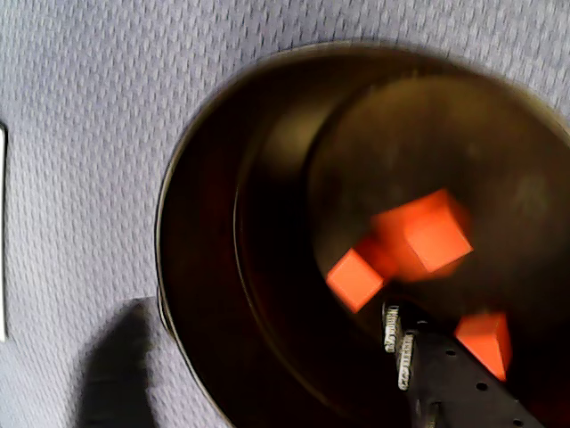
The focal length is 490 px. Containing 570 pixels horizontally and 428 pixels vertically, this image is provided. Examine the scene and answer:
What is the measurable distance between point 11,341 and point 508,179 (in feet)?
1.42

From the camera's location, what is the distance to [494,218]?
21.0 centimetres

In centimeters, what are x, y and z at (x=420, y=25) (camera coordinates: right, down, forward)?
(4.6, -8.5, 20.7)

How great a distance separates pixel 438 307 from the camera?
0.23 meters

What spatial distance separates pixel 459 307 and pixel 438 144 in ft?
0.26

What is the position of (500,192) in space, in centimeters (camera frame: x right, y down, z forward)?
(8.0, -0.8, 20.6)

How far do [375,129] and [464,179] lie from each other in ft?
0.15

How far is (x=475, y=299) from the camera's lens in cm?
22.3

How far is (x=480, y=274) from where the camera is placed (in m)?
0.22

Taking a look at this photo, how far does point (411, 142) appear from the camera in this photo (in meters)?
0.21

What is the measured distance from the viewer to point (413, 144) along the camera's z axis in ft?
0.71

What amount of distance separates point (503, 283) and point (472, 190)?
4.7 cm

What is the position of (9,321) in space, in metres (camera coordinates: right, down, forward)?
(-0.292, 0.103, 0.355)

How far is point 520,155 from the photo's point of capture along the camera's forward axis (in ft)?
0.65

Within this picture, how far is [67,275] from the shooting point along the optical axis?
348mm

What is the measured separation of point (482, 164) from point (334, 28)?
9.7 centimetres

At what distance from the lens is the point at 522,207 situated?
202mm

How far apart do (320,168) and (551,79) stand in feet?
0.39
